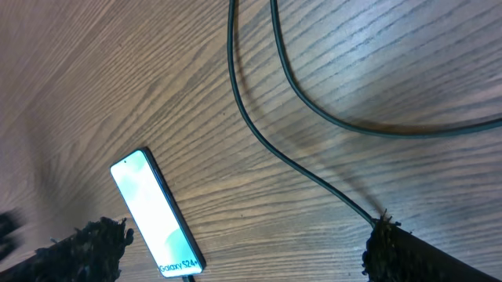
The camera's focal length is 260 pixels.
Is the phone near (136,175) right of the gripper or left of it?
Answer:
I'd say left.
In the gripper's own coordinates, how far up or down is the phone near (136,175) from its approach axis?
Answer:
Go 9.1 centimeters down.
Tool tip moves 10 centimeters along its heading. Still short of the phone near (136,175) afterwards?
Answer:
Yep.
